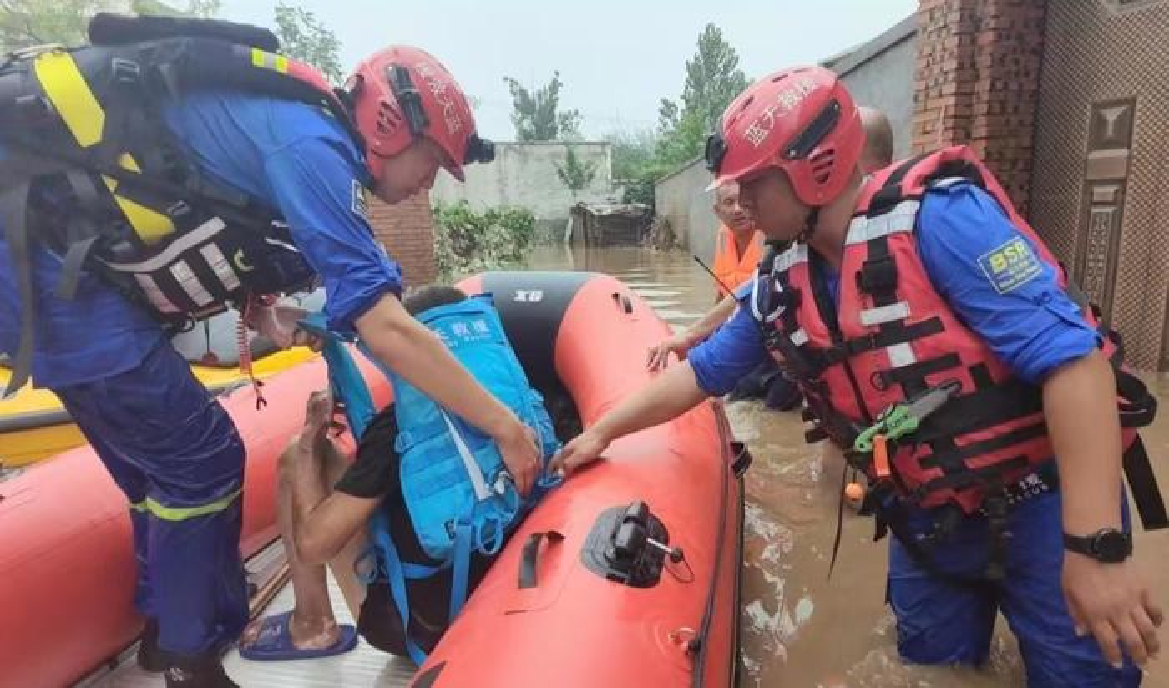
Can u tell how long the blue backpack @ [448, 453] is 0.63 m.
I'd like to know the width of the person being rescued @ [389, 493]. 0.45 m.
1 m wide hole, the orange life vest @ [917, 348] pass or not Yes.
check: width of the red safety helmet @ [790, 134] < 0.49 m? Yes.
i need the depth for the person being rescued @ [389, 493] 1.58 m.
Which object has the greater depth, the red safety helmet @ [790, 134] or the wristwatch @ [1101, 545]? The red safety helmet.
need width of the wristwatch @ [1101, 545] 0.04 m.
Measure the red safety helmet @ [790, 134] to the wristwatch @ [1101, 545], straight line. 0.72 m.
